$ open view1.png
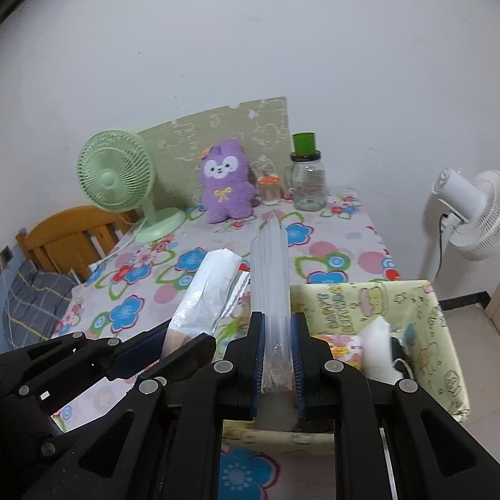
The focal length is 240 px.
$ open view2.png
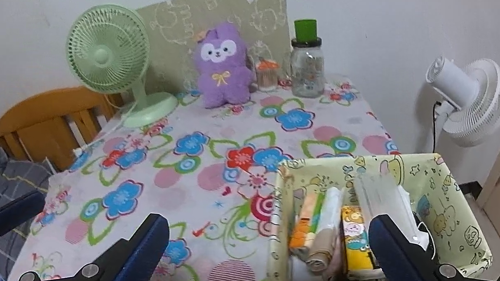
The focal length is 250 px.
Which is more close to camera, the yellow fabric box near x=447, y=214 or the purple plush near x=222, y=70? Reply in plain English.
Between the yellow fabric box near x=447, y=214 and the purple plush near x=222, y=70, the one closer to the camera is the yellow fabric box.
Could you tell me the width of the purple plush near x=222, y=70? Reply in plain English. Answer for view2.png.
The estimated width of the purple plush near x=222, y=70 is 5.2 inches.
